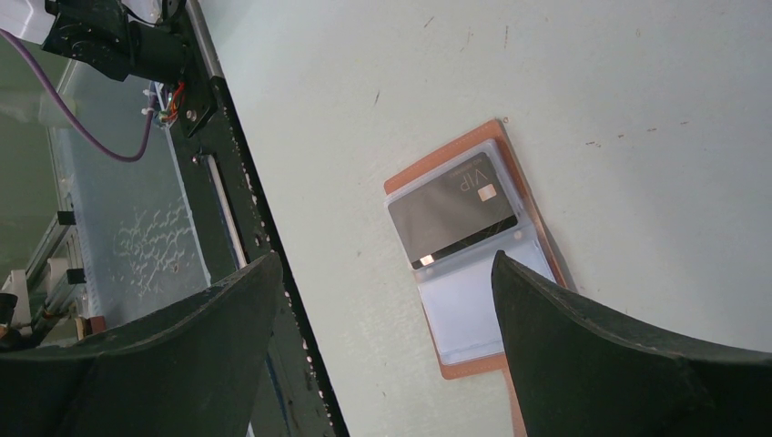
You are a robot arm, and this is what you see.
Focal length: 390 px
how far away is the greyish credit card from the camera in this shot
Report lengths in inches.
Answer:
About 10.8 inches
Length of the greyish credit card (inches)?
Answer:
About 3.3 inches
Grasp planning: width of the greyish credit card (inches)?
Answer:
About 2.1 inches
